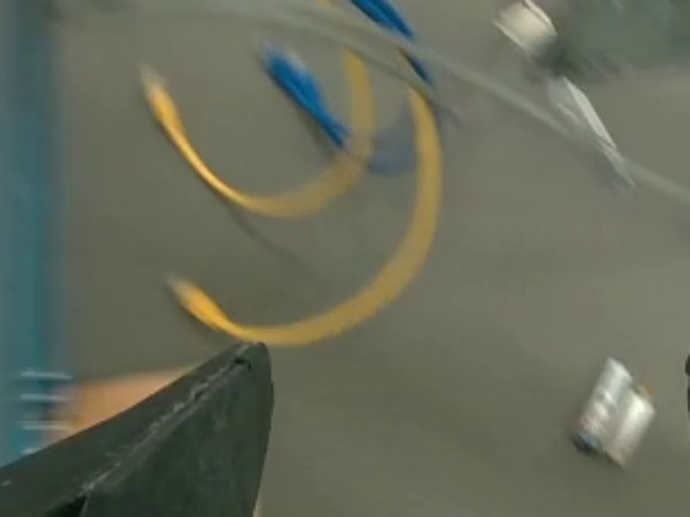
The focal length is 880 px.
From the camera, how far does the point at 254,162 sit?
0.618m

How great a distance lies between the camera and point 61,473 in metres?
0.096

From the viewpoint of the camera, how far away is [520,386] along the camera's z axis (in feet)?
1.748

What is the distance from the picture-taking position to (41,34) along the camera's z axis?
1.030 feet

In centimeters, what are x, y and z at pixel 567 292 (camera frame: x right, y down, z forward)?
(14.7, 2.2, 56.1)

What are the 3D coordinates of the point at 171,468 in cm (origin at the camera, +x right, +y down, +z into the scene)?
(-2.0, 2.5, 10.7)

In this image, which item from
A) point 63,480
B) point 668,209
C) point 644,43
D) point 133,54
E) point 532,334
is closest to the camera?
point 63,480

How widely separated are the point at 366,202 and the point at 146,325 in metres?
0.162

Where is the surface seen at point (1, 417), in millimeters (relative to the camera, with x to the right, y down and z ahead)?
(-81, 38, 222)

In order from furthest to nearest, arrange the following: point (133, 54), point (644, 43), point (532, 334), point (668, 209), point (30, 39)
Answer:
point (133, 54)
point (668, 209)
point (532, 334)
point (30, 39)
point (644, 43)

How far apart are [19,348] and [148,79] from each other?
45.1 centimetres

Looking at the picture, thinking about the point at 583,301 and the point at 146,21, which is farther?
the point at 146,21

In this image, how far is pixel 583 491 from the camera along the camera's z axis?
0.499m

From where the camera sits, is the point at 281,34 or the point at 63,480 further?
the point at 281,34

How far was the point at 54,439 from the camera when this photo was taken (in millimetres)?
239

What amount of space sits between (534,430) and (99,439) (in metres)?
0.444

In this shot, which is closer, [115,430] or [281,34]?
[115,430]

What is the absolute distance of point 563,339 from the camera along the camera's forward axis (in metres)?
0.546

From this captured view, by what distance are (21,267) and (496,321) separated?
0.360 meters

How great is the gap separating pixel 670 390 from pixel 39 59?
1.327 ft

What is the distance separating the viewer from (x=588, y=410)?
1.711 ft

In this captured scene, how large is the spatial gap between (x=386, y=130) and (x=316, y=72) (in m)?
0.074

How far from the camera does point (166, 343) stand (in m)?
0.556
